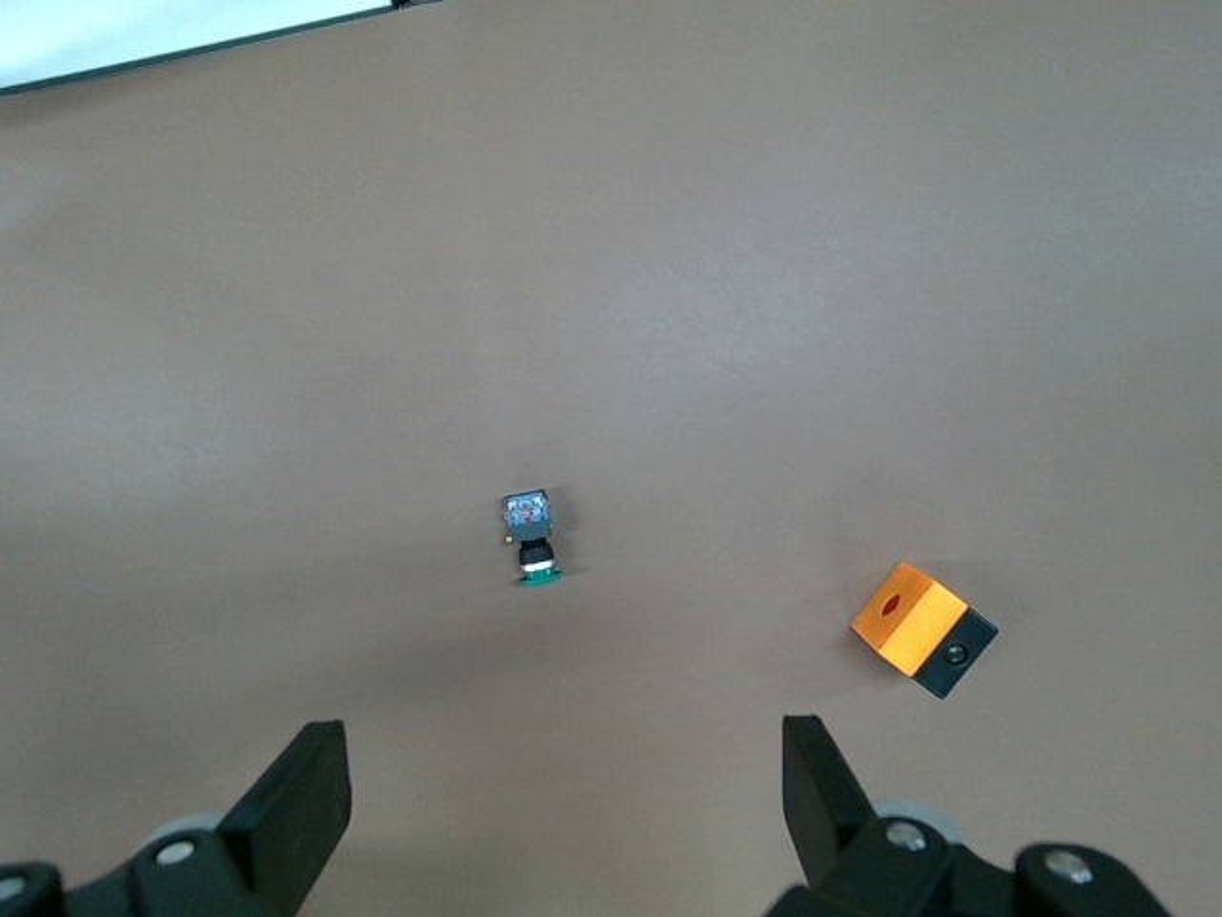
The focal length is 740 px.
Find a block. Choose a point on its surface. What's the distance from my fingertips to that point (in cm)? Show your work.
Where the fingertips would meet: pixel (566, 730), depth ≈ 16.4 cm
Block: pixel (919, 625), depth ≈ 56.8 cm
Forward = object depth - fingertip depth = 56.8 - 16.4 = 40.4 cm
Right of the fingertips ≈ 24.6 cm
Down from the fingertips ≈ 6.7 cm
Total distance = √(forward² + right² + down²) = √(40.4² + 24.6² + 6.7²) = 47.8 cm
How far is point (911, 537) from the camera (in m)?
0.64
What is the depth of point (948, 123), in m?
0.61
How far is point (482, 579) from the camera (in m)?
0.65
